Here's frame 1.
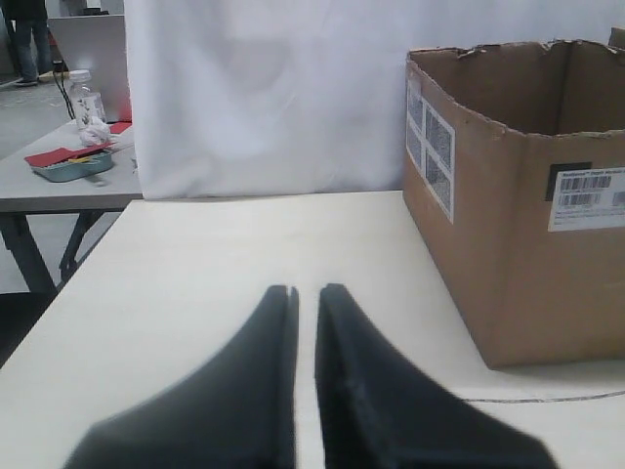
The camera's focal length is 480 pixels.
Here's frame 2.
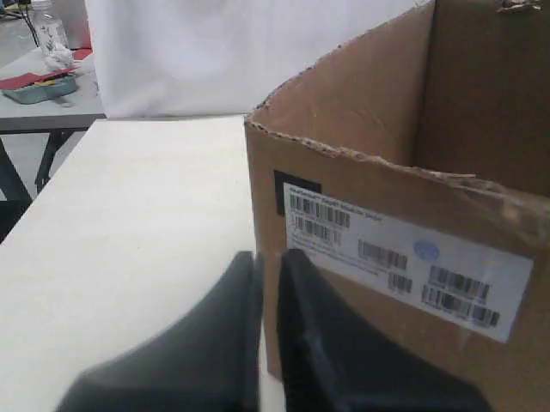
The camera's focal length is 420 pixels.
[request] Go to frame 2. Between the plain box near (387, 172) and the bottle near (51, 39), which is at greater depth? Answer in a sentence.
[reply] Of the plain box near (387, 172) and the bottle near (51, 39), the more distant from the viewpoint is the bottle.
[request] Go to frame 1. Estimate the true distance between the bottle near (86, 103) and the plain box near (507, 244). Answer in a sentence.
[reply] The vector from the bottle near (86, 103) to the plain box near (507, 244) has a length of 110.1 cm.
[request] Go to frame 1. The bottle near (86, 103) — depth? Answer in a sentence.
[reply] The bottle near (86, 103) lies at roughly 116.3 cm from the camera.
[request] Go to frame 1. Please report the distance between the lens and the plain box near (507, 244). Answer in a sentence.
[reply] The distance between the camera and the plain box near (507, 244) comes out to 34.3 cm.
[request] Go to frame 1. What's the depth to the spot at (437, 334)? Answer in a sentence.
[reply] The scene depth at the spot at (437, 334) is 42.8 cm.
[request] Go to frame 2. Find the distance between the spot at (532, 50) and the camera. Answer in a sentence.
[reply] The camera sees the spot at (532, 50) at a depth of 32.9 cm.
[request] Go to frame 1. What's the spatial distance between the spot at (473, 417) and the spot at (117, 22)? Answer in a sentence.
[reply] As the crow flies, the spot at (473, 417) to the spot at (117, 22) is 127.9 cm.
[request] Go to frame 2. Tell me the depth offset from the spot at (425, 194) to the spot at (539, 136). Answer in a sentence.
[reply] The spot at (539, 136) sits deeper in the scene than the spot at (425, 194), by 19.4 cm.
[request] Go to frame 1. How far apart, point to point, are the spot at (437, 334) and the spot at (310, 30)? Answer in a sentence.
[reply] In the real scene, the spot at (437, 334) and the spot at (310, 30) are separated by 41.7 cm, point to point.
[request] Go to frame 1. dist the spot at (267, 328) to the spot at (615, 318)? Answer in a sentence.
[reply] The actual distance between the spot at (267, 328) and the spot at (615, 318) is close to 37.3 cm.
